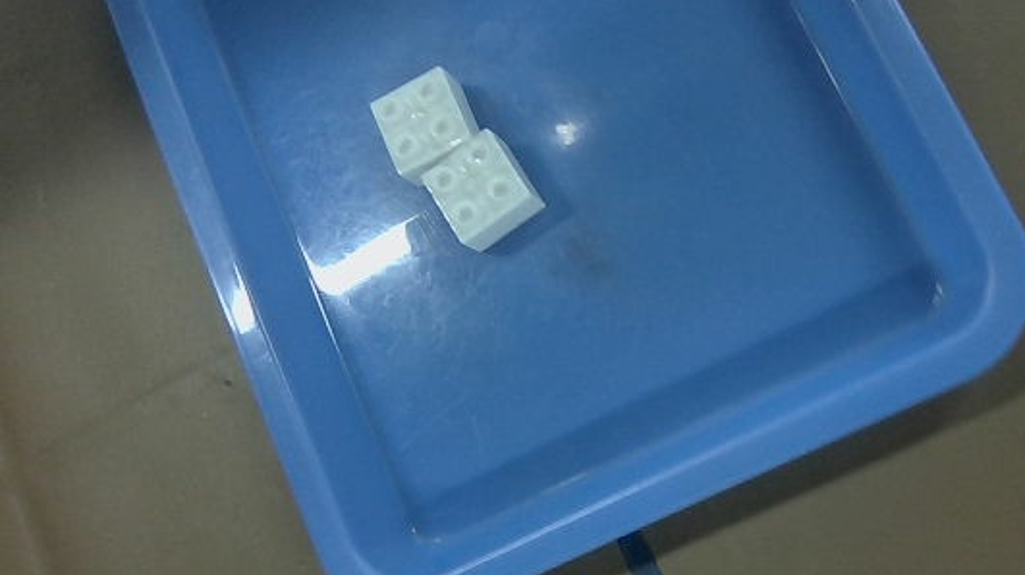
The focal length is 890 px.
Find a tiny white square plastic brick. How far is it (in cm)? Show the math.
Pixel: (483, 190)
Opposite edges: (455, 151), (509, 232)
Size in pixels = √((509 - 455)² + (232 - 151)²) = 97 px
Physical size ≈ 3.6 cm
Distance = focal length × physical size / size in pixels = 890 × 3.6 / 97 = 33.0 cm
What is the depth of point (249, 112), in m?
0.377
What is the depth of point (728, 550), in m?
0.321
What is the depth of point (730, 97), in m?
0.334
